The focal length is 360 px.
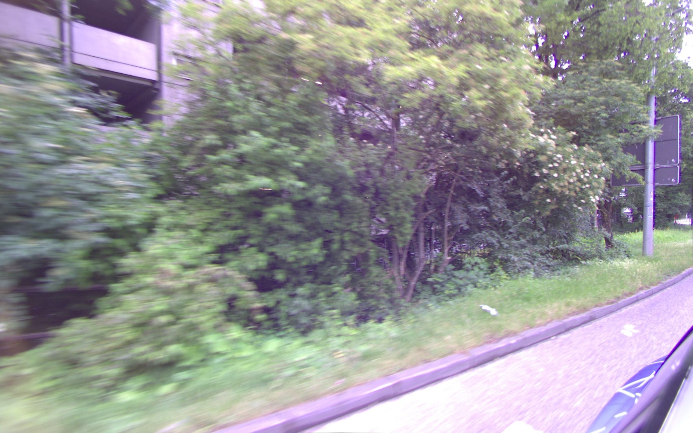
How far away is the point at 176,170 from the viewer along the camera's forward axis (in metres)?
5.82

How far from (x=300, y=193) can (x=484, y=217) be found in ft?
20.4

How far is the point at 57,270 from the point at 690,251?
1793cm

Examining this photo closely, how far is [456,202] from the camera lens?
8.59 metres

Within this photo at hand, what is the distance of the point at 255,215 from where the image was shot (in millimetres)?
5507

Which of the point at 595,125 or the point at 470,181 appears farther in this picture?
the point at 595,125

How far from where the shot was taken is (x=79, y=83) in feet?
10.1

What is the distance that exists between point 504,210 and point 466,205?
93 cm

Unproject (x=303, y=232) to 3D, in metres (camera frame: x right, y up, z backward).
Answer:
(-0.69, -0.34, -6.42)

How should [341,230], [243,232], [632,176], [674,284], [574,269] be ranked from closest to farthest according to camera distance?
[243,232], [341,230], [674,284], [574,269], [632,176]

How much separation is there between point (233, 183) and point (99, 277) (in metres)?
1.99

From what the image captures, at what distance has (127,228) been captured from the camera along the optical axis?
4.40 metres

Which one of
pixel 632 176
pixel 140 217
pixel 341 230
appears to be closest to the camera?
pixel 140 217

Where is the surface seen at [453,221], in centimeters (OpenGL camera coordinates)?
(272, -22, -873)

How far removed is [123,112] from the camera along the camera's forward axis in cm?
691

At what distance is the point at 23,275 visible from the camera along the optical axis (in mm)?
3650

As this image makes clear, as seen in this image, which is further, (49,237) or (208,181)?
(208,181)

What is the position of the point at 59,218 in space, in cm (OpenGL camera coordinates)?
(-278, -6, -353)

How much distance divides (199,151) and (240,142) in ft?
5.44

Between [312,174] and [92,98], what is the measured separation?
139 inches

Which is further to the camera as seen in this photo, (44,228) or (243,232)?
(243,232)

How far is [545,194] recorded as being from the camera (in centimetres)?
866

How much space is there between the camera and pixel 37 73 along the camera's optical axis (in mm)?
2964
